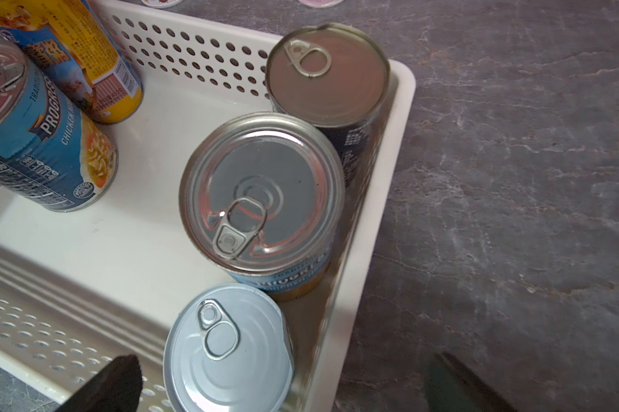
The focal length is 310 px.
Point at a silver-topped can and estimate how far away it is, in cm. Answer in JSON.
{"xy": [263, 177], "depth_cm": 16.5}
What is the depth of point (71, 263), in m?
0.273
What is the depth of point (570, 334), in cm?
21.8
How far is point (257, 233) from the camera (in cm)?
15.4
